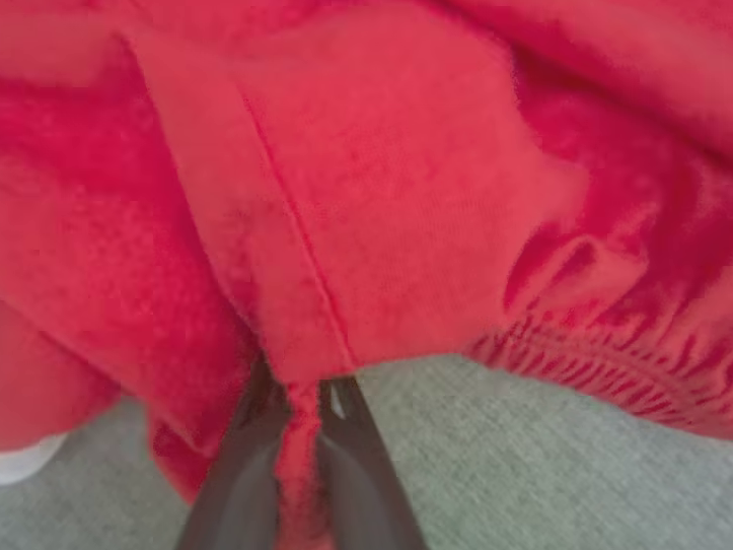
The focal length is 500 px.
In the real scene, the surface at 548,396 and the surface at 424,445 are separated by 1 in, point to point.
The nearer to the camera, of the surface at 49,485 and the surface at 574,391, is the surface at 49,485.
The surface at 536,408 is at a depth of 5 in.
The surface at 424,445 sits 4 in from the camera.
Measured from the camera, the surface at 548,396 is 5 in away.
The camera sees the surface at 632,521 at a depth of 4 in.
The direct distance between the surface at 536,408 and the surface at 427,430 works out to 1 in.
